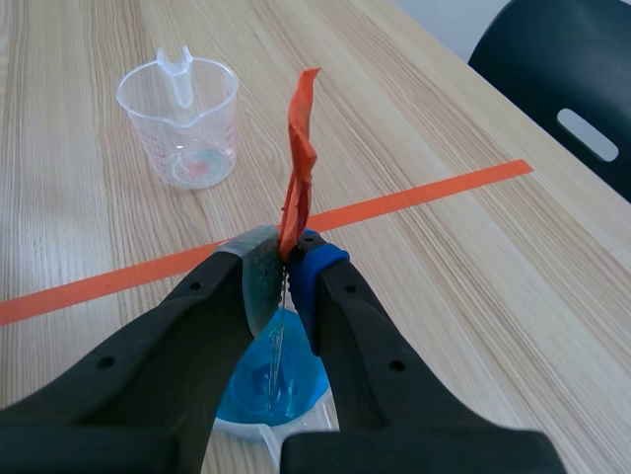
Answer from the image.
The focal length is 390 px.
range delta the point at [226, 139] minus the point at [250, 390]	82 mm.
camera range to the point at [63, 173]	356 mm.
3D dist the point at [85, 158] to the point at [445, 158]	359 mm.
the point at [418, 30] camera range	570 mm.
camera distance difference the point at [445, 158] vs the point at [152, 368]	335 mm.
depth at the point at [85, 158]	370 mm.
